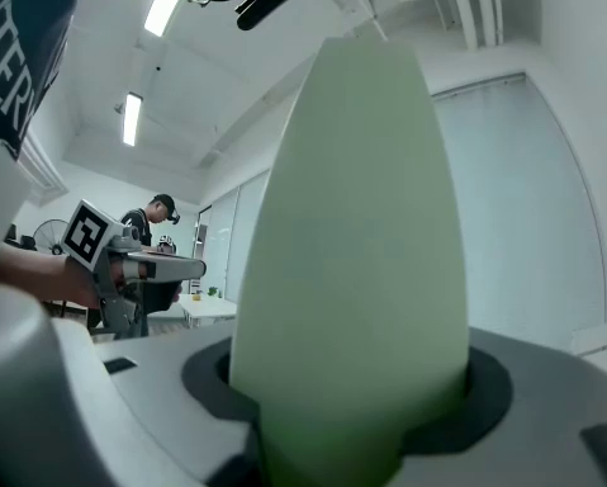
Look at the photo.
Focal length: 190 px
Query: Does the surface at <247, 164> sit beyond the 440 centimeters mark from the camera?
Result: no
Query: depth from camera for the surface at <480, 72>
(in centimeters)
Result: 64.5 centimeters, roughly.
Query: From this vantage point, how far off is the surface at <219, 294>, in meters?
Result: Maybe 2.541 meters.
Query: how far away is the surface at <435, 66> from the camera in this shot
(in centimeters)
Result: It's 89.7 centimeters away.
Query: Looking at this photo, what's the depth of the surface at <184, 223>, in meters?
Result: Maybe 3.890 meters.
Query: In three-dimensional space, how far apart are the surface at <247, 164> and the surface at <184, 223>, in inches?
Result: About 87.3 inches.
